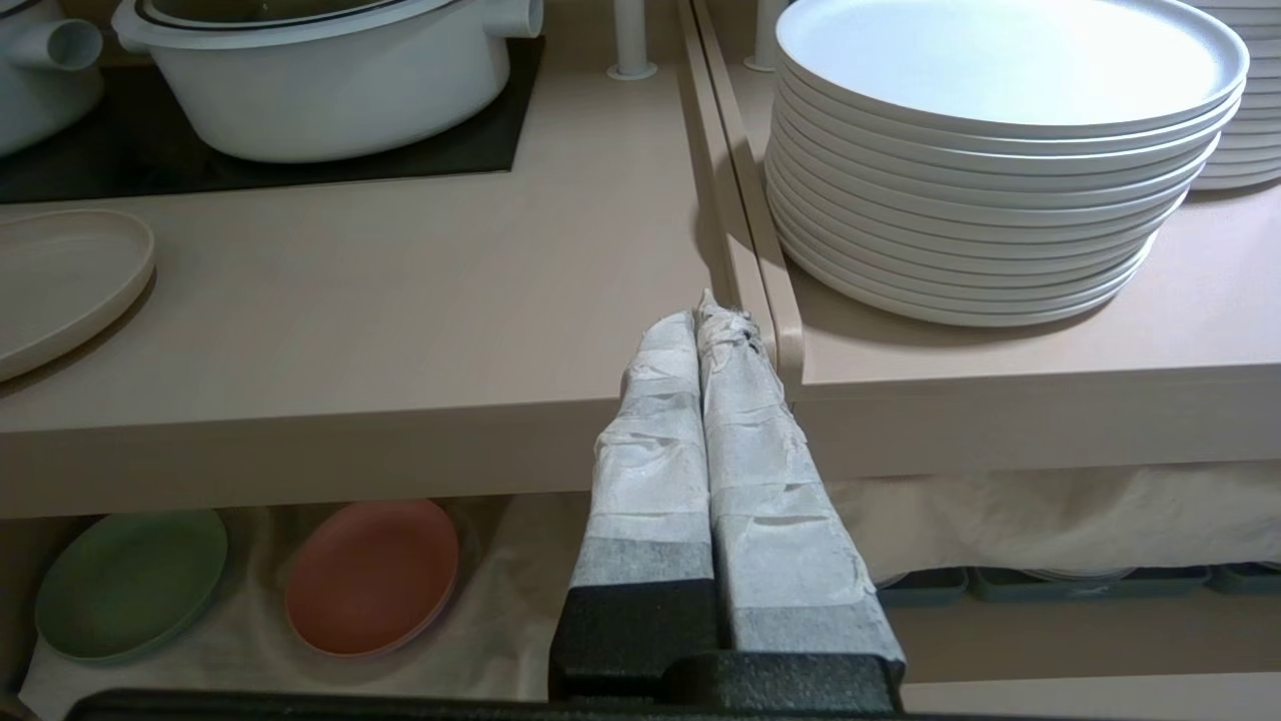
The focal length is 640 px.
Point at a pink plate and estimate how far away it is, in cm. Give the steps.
Pixel: (371, 576)
Edge pixels: (287, 581), (457, 575)
Apparent size = sqrt((457 - 287)^2 + (581 - 575)^2) = 170 px
True size: about 19.4 cm
Depth = focal length * true size / apparent size = 640 * 19.4 / 170 = 73.0 cm
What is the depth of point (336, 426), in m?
0.352
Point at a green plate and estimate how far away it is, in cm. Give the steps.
Pixel: (129, 587)
Edge pixels: (38, 592), (220, 583)
Apparent size = sqrt((220 - 38)^2 + (592 - 583)^2) = 182 px
True size: about 19.1 cm
Depth = focal length * true size / apparent size = 640 * 19.1 / 182 = 67.2 cm
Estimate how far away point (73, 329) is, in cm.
38.9
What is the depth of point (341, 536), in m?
0.758
